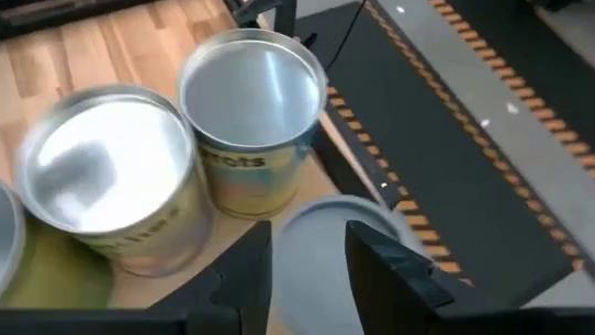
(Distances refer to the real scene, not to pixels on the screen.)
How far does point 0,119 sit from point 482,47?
74.12 inches

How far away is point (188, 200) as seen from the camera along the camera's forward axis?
153 mm

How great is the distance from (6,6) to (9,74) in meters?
0.120

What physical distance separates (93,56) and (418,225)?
105.1 centimetres

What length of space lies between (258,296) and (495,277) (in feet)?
4.264

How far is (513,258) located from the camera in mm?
1196

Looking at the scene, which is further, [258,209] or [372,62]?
[372,62]

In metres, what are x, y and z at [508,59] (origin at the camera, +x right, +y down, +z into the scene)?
(0.980, -0.499, 1.707)

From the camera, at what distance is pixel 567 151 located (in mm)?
1476

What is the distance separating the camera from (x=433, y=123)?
4.667 ft

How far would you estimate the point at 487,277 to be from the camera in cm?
115.4

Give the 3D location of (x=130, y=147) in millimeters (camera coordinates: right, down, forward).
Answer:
(-73, -9, 151)

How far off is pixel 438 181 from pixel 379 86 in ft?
1.536

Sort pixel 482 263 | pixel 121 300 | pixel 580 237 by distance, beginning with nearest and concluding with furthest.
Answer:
pixel 121 300 < pixel 482 263 < pixel 580 237

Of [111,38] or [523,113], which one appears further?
[523,113]

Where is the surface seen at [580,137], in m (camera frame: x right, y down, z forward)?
(1.158, -0.121, 1.515)

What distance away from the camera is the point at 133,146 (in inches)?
5.97

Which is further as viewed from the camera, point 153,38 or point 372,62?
point 372,62

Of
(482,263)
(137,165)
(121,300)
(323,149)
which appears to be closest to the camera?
(137,165)

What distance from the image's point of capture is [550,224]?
1.295 metres

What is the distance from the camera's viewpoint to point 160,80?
1.515 ft

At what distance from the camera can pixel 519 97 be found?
62.66 inches

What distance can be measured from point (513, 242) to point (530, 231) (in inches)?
3.51
